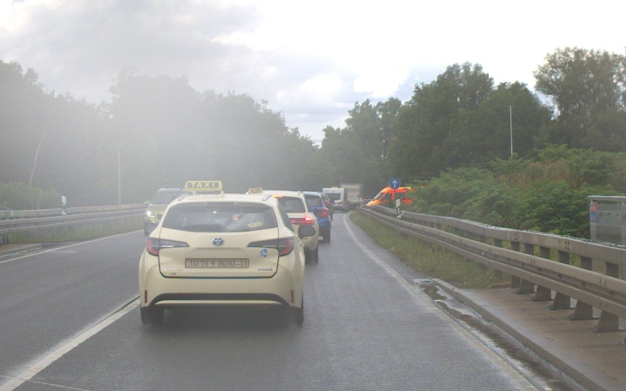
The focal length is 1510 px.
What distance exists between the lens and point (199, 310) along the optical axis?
15233 millimetres

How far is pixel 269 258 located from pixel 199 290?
779mm

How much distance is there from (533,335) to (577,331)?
1.44ft

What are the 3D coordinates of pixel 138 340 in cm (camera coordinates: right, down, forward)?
(-171, 141, 1482)

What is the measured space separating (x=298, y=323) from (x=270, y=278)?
694 mm

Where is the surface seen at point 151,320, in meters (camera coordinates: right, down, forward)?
(-1.65, 1.27, 15.37)

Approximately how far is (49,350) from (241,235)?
8.29ft

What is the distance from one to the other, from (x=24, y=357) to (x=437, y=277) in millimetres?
13453

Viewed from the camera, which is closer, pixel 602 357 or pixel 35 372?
pixel 35 372

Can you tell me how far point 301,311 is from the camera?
15387mm

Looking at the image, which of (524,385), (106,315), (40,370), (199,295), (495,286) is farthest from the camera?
(495,286)

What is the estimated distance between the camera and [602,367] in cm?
1206

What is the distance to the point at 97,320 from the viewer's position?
17.2 meters

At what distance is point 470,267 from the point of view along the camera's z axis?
86.8ft

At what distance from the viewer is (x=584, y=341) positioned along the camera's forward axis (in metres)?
13.8

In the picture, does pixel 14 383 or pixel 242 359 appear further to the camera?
pixel 242 359

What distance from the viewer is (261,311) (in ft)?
50.7

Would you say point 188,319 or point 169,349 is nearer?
point 169,349

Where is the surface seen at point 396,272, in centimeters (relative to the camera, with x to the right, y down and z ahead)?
(149, 137, 2690)

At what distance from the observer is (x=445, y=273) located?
2703cm

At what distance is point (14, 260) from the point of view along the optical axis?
2983 centimetres

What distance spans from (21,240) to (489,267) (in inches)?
589

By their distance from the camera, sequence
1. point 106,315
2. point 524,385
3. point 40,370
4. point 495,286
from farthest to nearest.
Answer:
point 495,286
point 106,315
point 40,370
point 524,385
